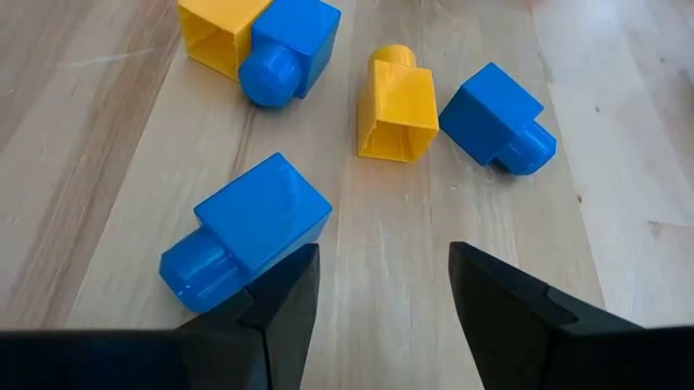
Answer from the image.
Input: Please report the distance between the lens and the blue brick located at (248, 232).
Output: 120 mm
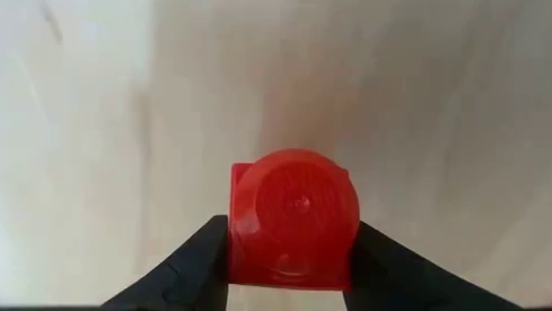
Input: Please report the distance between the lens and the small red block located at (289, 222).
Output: 78 mm
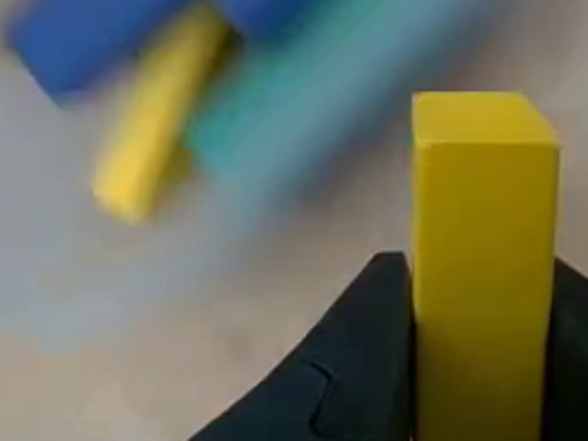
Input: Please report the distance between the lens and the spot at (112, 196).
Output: 198 mm
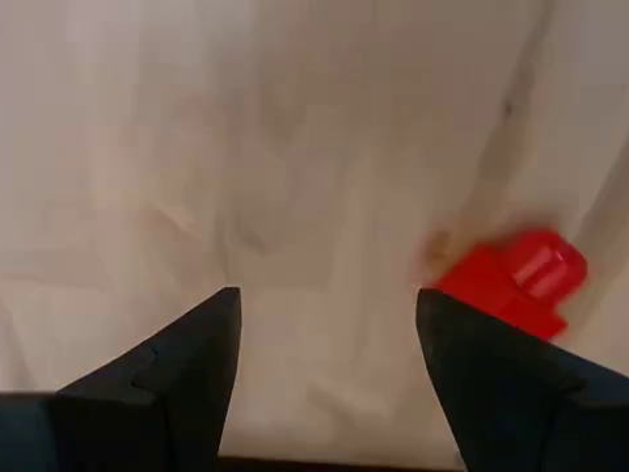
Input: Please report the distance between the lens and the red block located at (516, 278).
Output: 150 mm
